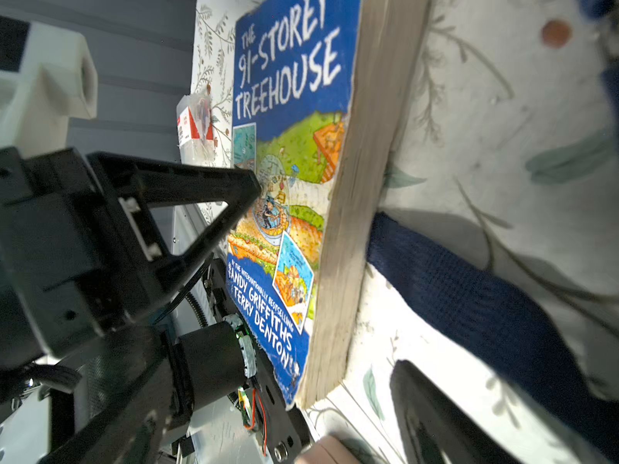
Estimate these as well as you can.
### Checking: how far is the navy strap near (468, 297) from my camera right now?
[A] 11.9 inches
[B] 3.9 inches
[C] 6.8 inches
B

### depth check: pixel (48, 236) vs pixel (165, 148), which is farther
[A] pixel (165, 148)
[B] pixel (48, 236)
A

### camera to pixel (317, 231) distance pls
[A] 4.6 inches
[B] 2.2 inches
A

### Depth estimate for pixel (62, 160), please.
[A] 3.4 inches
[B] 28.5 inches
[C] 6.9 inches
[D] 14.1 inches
A

